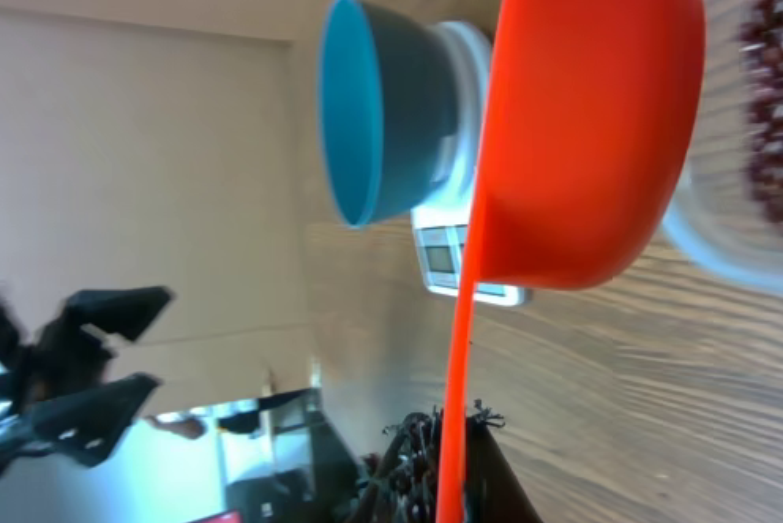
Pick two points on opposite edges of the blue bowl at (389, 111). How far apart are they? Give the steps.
Physical size ≈ 13.4 cm
Edges: (387, 10), (387, 217)
Size in pixels = 217 - 10 = 207 px
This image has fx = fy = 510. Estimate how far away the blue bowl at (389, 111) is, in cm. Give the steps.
Depth = focal length · physical size / size in pixels = 510 · 13.4 / 207 = 33.0 cm
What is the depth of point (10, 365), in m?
0.380
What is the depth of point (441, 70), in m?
0.338
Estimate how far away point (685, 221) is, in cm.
16.1
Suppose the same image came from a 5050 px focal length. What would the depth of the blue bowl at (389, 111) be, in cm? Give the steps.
Depth = focal length · physical size / size in pixels = 5050 · 13.4 / 207 = 326.9 cm
